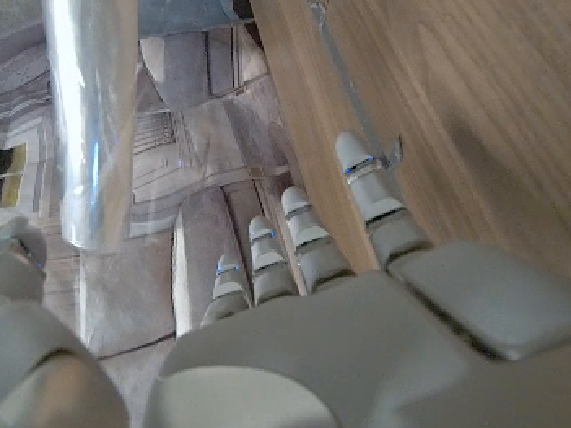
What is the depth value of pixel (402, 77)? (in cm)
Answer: 25.6 cm.
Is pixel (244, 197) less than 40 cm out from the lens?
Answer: No.
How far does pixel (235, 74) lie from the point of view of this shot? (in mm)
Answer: 711 mm.
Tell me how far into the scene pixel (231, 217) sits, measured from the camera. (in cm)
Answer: 55.9 cm.
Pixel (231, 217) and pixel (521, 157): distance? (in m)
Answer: 0.423 m.
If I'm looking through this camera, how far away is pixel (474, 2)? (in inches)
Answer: 7.3 in.
